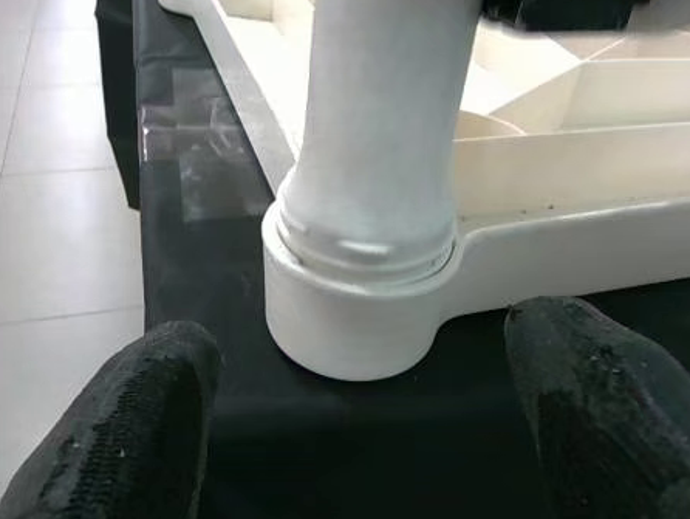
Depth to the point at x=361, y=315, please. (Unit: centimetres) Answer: 18.0 centimetres.
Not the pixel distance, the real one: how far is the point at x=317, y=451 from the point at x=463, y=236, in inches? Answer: 3.2 inches.
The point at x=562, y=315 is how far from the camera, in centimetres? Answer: 8.9 centimetres.
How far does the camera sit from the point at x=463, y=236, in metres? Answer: 0.191 metres.
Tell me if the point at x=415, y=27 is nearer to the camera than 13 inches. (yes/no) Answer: Yes.
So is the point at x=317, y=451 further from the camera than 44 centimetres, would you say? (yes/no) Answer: No.
